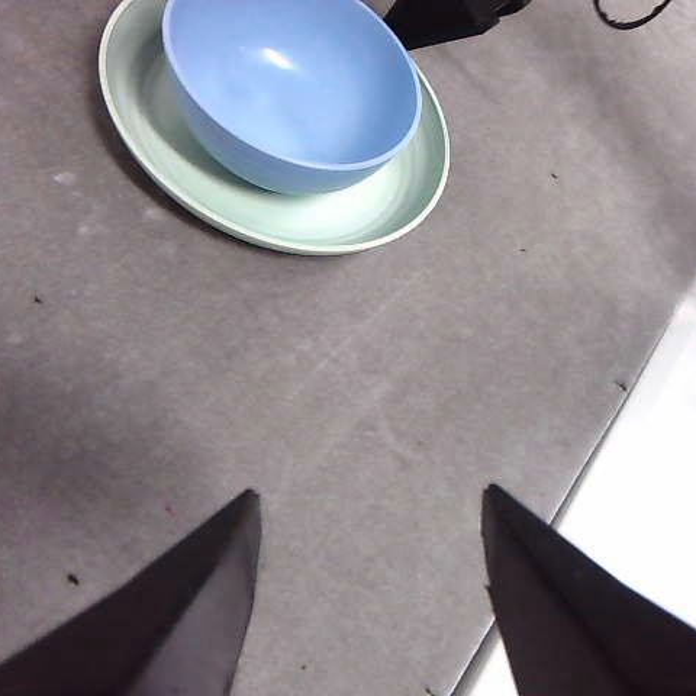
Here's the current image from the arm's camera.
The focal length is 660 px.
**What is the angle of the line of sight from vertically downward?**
33 deg.

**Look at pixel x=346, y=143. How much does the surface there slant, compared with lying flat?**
39 deg.

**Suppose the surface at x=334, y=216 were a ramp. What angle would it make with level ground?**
6 deg.

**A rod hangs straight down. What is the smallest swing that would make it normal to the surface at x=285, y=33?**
68 deg.

